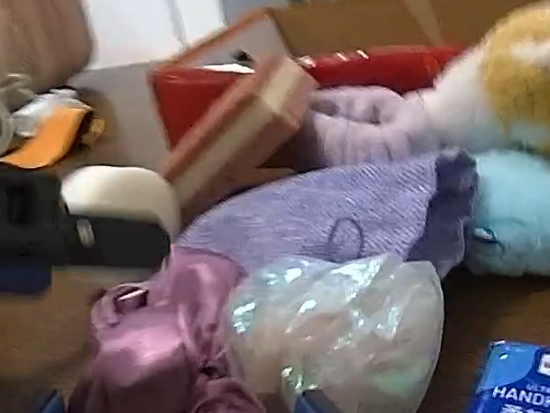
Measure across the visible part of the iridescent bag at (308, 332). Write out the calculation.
Real span ≈ 6.4 cm
Endpoints: (228, 320), (438, 352)
Span in the image = √((438 - 228)² + (352 - 320)²) = 212 px
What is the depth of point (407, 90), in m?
0.36
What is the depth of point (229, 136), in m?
0.33
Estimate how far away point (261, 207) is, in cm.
28.8
